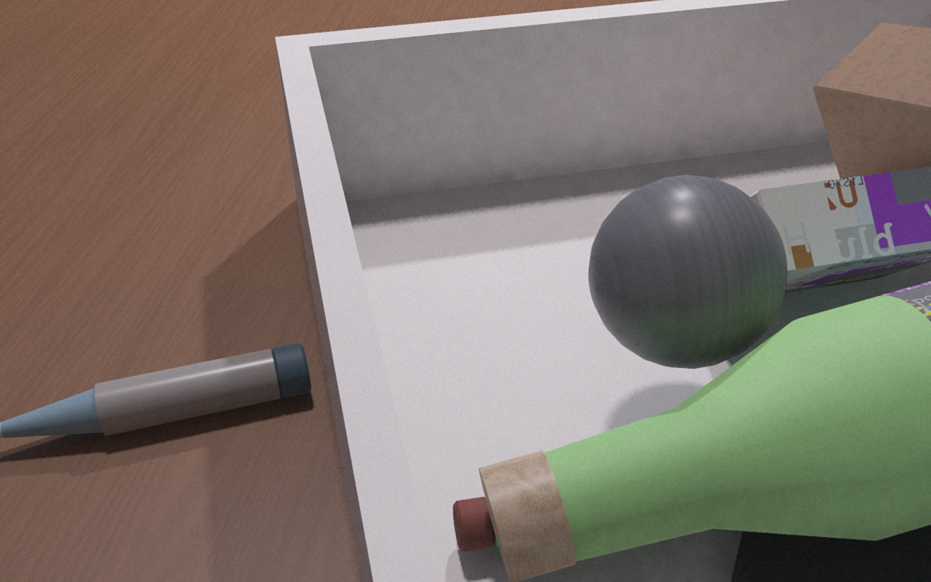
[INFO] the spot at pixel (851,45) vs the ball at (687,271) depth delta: 17 centimetres
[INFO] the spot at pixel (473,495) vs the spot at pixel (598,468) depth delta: 5 centimetres
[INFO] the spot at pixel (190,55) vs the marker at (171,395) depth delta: 23 centimetres
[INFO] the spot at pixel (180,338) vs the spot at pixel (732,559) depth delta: 8 centimetres
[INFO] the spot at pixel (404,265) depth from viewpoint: 38 centimetres
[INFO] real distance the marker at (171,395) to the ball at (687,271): 17 centimetres
